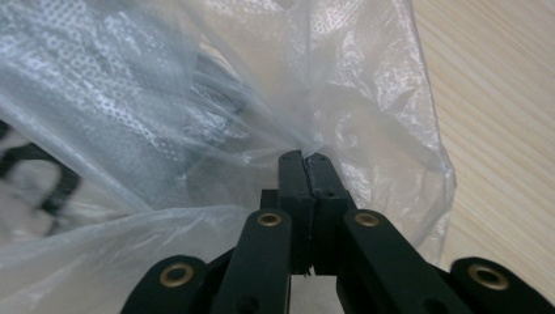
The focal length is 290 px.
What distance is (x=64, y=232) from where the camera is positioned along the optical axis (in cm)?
10.2

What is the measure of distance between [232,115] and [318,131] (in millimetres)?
47

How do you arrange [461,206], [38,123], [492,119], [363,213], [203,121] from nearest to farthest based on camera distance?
[363,213]
[38,123]
[203,121]
[461,206]
[492,119]

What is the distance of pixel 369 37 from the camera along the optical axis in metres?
0.181

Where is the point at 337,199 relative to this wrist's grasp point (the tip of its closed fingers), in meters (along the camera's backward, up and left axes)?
(0.036, -0.005, -0.007)

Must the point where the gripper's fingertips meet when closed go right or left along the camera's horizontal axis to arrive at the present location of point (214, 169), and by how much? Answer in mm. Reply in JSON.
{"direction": "left", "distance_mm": 38}

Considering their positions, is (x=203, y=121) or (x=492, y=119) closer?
(x=203, y=121)

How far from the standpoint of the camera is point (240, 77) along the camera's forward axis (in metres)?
0.152

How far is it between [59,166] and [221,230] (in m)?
0.068

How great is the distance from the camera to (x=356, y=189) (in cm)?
15.1

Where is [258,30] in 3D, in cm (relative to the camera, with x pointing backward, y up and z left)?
(-16.5, 7.3, 1.1)

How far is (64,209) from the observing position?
0.346 feet

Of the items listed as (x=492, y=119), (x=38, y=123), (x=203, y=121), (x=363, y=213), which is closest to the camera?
(x=363, y=213)

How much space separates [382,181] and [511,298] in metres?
0.107

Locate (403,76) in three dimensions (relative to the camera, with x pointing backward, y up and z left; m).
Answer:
(-0.178, 0.050, -0.080)

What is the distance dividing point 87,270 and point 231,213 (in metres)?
0.057

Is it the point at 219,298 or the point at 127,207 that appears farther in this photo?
the point at 127,207

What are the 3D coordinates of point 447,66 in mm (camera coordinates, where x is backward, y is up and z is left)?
(-189, 61, -114)

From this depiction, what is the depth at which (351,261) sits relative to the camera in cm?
6.8

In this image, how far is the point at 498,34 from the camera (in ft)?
0.685

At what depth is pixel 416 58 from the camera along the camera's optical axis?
0.604ft

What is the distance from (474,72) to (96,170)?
0.757ft

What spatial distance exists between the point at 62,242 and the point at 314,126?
121 millimetres

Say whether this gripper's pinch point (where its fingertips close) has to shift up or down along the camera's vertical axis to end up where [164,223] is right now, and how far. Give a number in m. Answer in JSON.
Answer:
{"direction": "down", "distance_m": 0.021}

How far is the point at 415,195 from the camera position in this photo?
0.156 m

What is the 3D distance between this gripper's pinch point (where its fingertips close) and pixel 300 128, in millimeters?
43

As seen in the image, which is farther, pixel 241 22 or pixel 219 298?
pixel 241 22
